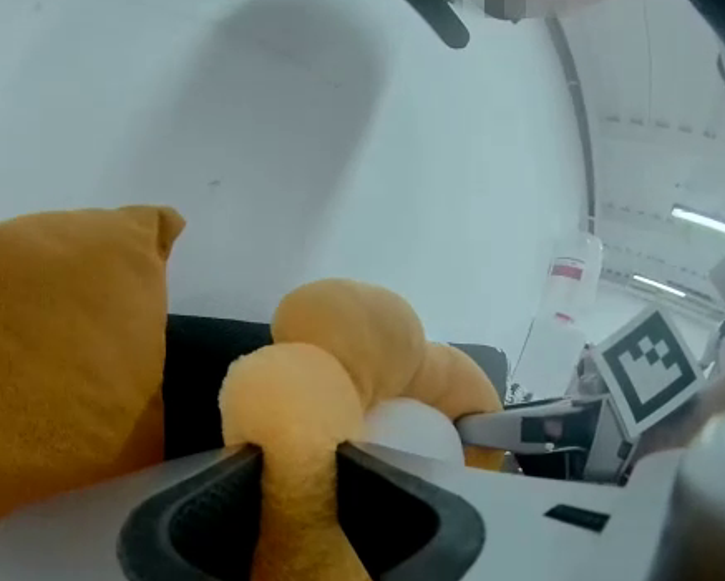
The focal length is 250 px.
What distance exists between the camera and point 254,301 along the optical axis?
0.775 ft

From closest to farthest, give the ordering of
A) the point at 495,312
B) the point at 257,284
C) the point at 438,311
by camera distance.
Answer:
the point at 257,284
the point at 438,311
the point at 495,312

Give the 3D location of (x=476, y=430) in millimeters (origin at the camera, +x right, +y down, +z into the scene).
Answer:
(91, 102, 172)

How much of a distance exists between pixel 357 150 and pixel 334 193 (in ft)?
0.22

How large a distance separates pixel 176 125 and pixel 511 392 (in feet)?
3.39

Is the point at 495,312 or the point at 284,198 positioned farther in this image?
the point at 495,312

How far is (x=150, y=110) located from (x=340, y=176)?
0.675 ft

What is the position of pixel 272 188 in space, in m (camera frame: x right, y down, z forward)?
(-0.085, -0.104, 0.232)

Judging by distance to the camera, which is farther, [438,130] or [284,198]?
[438,130]

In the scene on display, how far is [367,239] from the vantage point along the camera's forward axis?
1.086ft

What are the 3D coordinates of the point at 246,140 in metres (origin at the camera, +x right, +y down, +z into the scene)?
(-0.102, -0.147, 0.205)

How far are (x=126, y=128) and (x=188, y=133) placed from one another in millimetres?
53

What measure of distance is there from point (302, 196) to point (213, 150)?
101mm

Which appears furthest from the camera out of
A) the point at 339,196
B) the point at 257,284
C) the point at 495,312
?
the point at 495,312

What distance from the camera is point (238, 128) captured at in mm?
197

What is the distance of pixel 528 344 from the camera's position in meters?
1.25

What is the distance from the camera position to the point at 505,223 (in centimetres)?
68.3

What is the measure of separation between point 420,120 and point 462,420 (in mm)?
410

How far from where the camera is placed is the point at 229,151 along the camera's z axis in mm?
197

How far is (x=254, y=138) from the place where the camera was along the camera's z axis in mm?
210

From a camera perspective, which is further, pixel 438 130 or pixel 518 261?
pixel 518 261

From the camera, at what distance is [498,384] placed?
0.71 meters

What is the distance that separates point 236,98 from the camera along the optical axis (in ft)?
0.62
